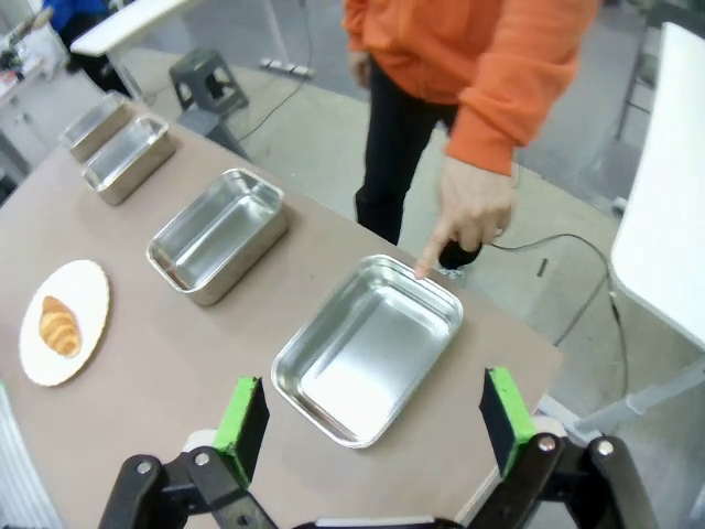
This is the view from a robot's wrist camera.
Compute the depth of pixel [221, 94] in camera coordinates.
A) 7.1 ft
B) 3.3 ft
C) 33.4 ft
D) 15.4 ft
A)

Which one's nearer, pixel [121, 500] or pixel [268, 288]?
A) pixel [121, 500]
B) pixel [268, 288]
A)

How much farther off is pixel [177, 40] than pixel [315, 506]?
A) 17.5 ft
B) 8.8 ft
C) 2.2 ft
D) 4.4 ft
B)

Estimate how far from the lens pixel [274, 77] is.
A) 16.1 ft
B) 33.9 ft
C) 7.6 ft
C)

